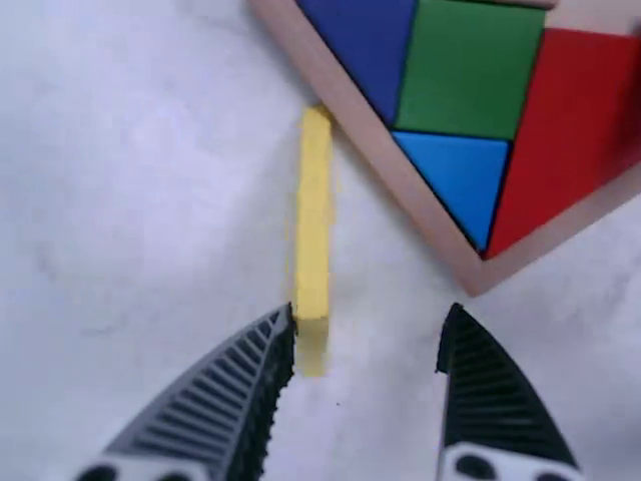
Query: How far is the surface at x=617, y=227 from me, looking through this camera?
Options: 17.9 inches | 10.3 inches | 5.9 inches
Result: 5.9 inches
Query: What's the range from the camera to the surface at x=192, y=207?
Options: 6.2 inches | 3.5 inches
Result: 6.2 inches
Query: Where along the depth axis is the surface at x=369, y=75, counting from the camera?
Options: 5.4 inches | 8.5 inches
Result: 5.4 inches
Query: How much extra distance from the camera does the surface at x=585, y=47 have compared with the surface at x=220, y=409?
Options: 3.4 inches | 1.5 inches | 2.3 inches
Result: 1.5 inches
